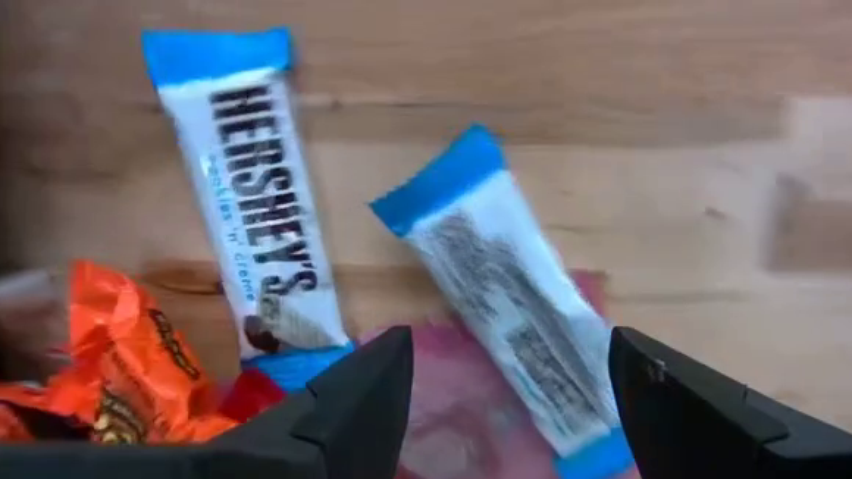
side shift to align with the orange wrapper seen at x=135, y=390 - left by 9 centimetres
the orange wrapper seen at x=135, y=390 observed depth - 12 centimetres
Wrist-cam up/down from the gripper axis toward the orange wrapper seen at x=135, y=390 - down
